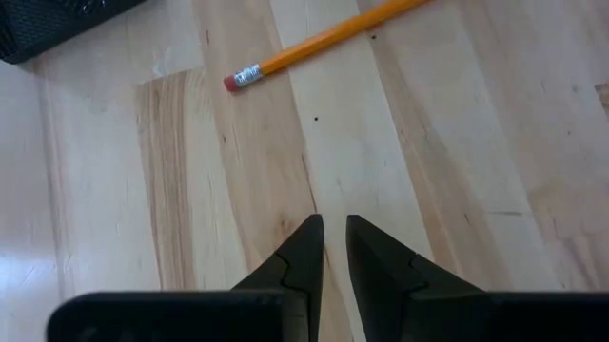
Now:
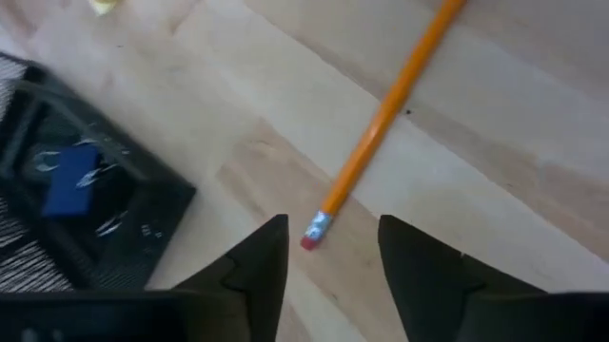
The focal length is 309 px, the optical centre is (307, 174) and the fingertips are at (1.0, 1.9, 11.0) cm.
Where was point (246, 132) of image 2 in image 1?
out of view
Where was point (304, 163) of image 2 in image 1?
[270, 28]
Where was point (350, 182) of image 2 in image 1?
[293, 58]
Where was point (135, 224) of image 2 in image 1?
out of view
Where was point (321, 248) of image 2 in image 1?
[239, 95]
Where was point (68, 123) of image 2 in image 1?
out of view
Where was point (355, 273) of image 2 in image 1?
[251, 128]
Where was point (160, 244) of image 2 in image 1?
[100, 11]
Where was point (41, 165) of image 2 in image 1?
out of view
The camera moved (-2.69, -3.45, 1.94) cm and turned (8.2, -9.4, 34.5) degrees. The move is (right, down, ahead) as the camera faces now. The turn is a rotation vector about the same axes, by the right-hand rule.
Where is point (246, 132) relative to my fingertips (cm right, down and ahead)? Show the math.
Same point in image 1: out of view, so can't triangulate
Depth by eye ≈ 17.4 cm
Right of the camera = (x - centre x) × depth / focal length = (246 - 307) × 17.4 / 309 = -3.4 cm
Down from the camera = (y - centre y) × depth / focal length = (132 - 174) × 17.4 / 309 = -2.4 cm
Offset = (right, down, depth) - fingertips = (-3.4, -2.4, 17.4) - (1.0, 1.9, 11.0) = (-4.4, -4.3, 6.4) cm
Between the fingers? no
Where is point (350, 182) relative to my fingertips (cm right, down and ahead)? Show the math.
Same point in image 1: (293, 58)
Lens distortion: small
Corrected for the turn = (293, 58) rotated by (-8.2, 9.4, -34.5) degrees = (293, 117)
Disparity in y = 117 - 182 = -65 px
Pixels from centre = 117 - 174 = -57 px
Depth = (focal length × move down - pixels from centre × move ahead) / disparity = (309 × (-3.45) - (-57) × 1.94) / (-65) = (-1066.05 - (-110.58)) / (-65) = -955.47 / (-65) = 14.7 cm
Right of the camera = (x - centre x) × depth / focal length = (350 - 307) × 14.7 / 309 = 2.0 cm
Down from the camera = (y - centre y) × depth / focal length = (182 - 174) × 14.7 / 309 = 0.4 cm
Offset = (right, down, depth) - fingertips = (2.0, 0.4, 14.7) - (1.0, 1.9, 11.0) = (1.0, -1.5, 3.7) cm
Between the fingers? no
